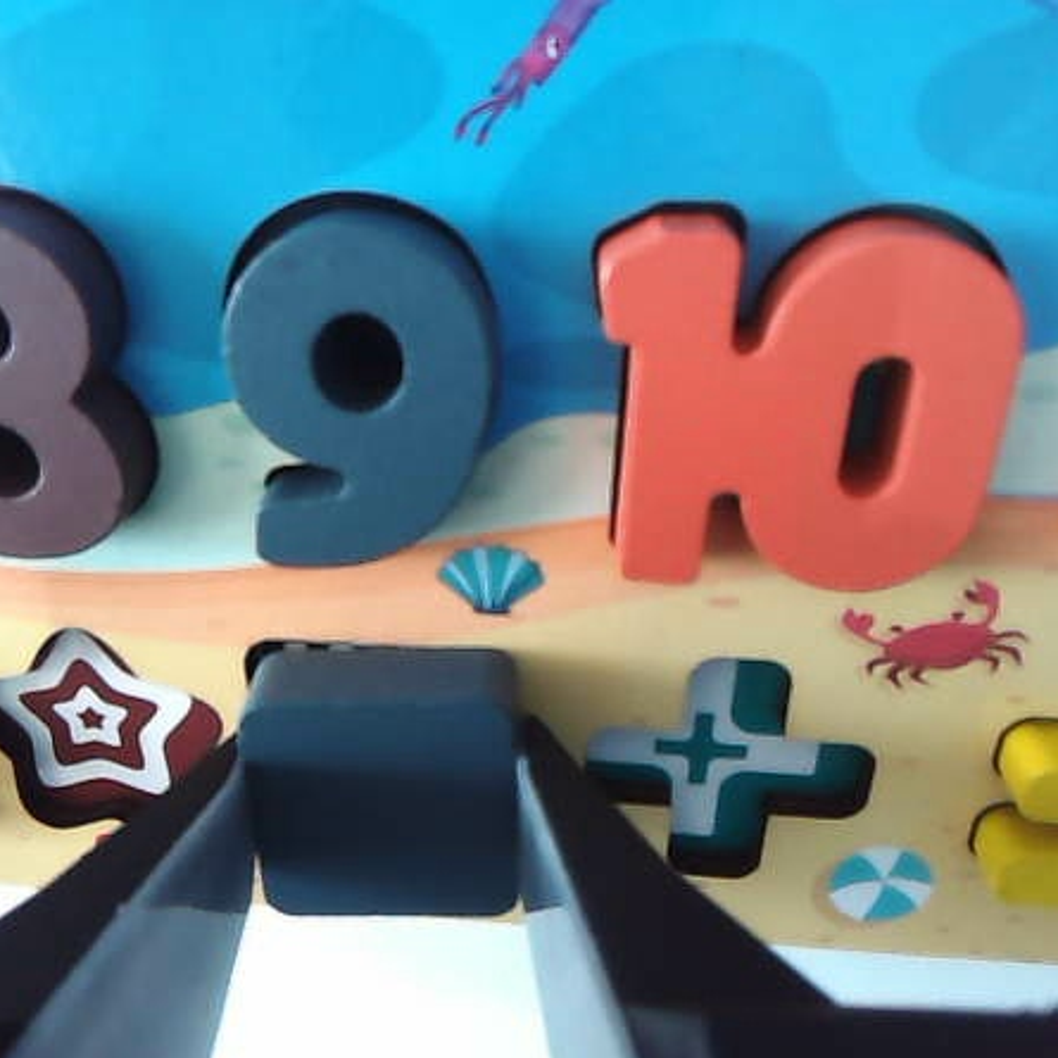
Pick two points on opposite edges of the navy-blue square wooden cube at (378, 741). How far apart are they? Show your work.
True size ≈ 3.1 cm
Endpoints: (378, 650), (378, 911)
Apparent size = 911 - 650 = 261 px
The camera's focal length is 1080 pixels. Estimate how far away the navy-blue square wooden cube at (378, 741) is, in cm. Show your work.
Depth = focal length · true size / apparent size = 1080 · 3.1 / 261 = 12.8 cm
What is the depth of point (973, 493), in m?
0.12
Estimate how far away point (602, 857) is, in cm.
8.9
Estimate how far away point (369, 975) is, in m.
0.17
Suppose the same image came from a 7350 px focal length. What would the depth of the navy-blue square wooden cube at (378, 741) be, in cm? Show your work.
Depth = focal length · true size / apparent size = 7350 · 3.1 / 261 = 87.3 cm
